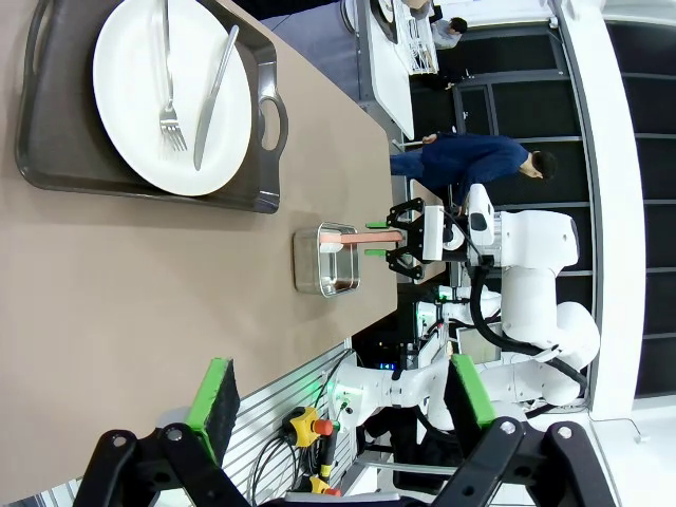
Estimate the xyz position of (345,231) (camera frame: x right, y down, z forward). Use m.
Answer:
(0.018, -0.054, 0.750)

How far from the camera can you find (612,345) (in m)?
3.451

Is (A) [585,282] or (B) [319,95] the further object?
(A) [585,282]

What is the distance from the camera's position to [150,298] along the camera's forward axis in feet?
1.216

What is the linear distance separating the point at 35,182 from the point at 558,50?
17.250ft

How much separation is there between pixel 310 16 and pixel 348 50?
788 millimetres

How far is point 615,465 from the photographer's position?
8.352 feet

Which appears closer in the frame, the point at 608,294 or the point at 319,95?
the point at 319,95

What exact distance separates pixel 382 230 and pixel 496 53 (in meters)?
4.676

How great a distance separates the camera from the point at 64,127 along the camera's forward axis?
267 mm

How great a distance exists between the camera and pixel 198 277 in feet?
1.446

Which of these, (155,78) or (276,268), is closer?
(155,78)

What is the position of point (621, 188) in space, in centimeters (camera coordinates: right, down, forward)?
(309.8, -77.2, 332.1)

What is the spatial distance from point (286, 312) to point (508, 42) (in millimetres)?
4934

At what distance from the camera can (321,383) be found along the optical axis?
41.43 inches

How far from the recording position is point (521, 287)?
1.798 ft

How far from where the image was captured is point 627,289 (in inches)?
132.25
